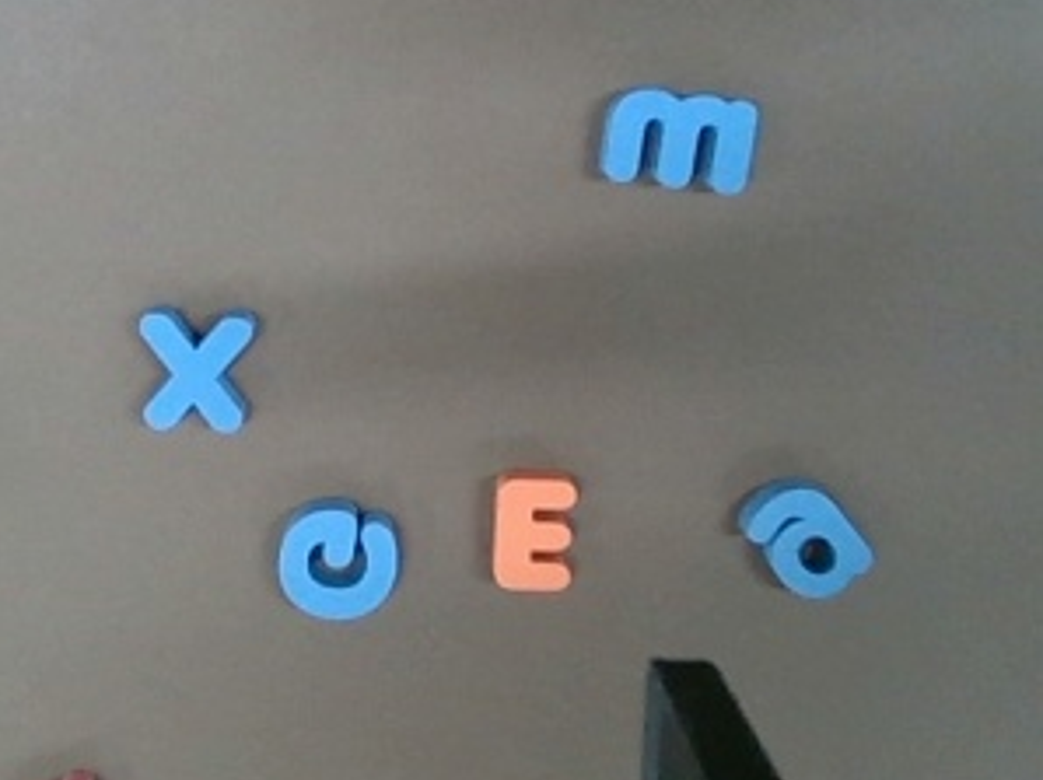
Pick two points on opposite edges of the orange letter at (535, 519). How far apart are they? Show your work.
Real span ≈ 3.2 cm
Endpoints: (535, 473), (535, 589)
Apparent span = 589 - 473 = 116 px
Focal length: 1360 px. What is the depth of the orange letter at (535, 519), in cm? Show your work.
Depth = focal length × real span / apparent span = 1360 × 3.2 / 116 = 37.5 cm
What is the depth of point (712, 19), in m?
0.345
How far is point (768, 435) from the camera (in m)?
0.367
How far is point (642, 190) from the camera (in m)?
0.354
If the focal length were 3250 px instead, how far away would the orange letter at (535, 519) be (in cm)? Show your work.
Depth = focal length × real span / apparent span = 3250 × 3.2 / 116 = 89.7 cm
